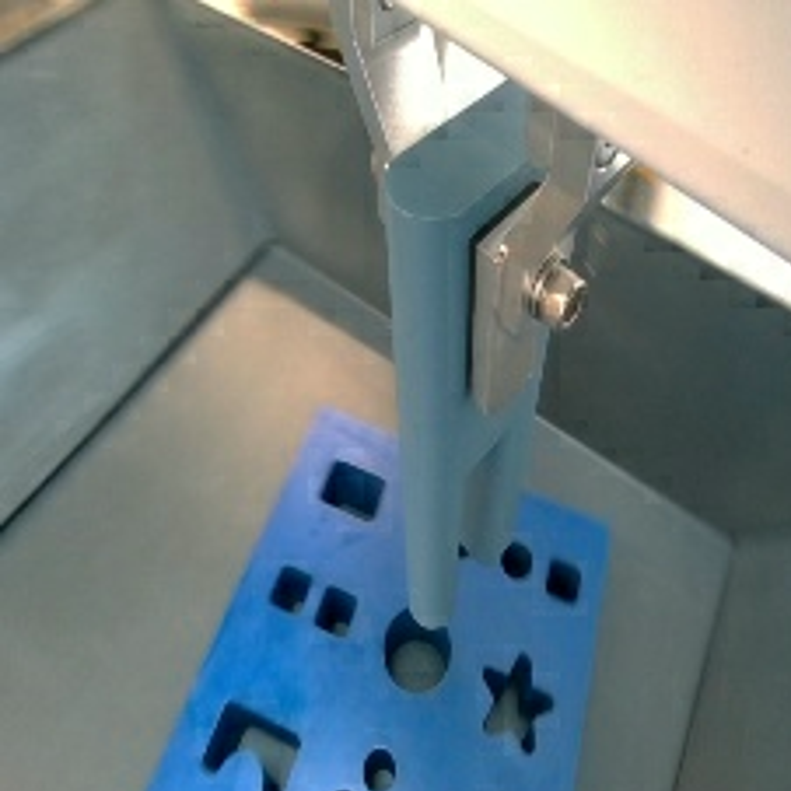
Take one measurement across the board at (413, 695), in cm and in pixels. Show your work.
Physical size ≈ 22.7 cm
Opposite edges: (224, 618), (574, 761)
Size in the image = √((574 − 224)² + (761 − 618)²) = 378 px
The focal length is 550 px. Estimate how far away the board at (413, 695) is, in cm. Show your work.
Distance = focal length × physical size / size in the image = 550 × 22.7 / 378 = 33.0 cm
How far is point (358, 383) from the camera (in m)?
0.499
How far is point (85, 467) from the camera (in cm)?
45.1
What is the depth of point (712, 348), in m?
0.392
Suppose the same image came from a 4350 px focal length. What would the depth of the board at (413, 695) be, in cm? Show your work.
Distance = focal length × physical size / size in the image = 4350 × 22.7 / 378 = 261.2 cm
